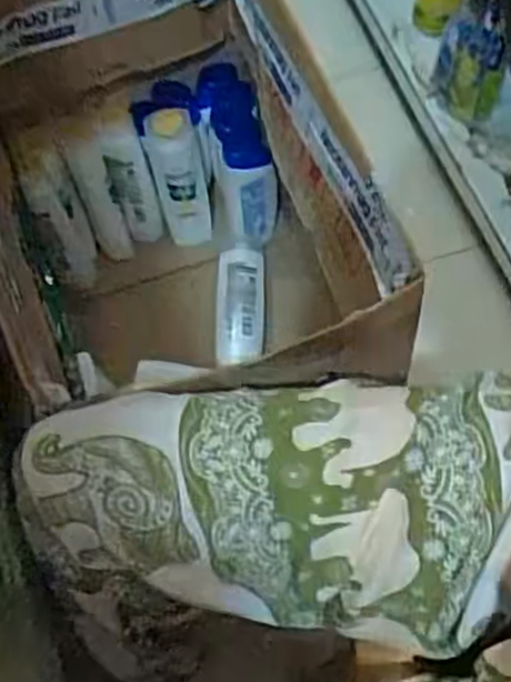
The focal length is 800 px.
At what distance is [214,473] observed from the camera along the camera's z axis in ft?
1.50

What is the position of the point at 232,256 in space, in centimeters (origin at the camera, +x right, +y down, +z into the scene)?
(-2.6, -10.0, 95.7)

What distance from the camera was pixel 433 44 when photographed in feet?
4.30

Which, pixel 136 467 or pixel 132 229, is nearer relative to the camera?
pixel 136 467

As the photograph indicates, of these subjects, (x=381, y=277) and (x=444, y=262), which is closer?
(x=381, y=277)

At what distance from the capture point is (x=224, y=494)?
1.492 feet

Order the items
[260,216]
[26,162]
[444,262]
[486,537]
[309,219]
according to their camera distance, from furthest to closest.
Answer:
[444,262]
[260,216]
[26,162]
[309,219]
[486,537]

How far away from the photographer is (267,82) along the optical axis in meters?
0.78

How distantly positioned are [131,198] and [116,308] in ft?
0.44

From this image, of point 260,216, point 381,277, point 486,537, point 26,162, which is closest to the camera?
point 486,537

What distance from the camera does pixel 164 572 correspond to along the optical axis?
19.58 inches

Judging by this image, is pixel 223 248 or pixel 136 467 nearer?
pixel 136 467

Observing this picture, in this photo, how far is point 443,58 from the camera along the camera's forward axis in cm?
117.4

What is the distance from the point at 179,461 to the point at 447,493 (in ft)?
0.50

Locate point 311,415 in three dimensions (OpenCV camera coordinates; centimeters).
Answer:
(3.3, 4.4, 46.8)

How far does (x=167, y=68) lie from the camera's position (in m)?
0.90

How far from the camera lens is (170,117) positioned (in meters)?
0.84

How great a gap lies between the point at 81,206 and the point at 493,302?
2.204 feet

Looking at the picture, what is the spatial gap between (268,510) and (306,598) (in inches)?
2.57

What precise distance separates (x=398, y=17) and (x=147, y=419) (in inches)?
41.06

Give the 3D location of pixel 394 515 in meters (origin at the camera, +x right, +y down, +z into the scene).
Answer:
(0.078, 0.098, 0.443)

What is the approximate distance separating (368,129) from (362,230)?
85.2 cm

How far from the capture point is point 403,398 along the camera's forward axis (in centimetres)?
48.6
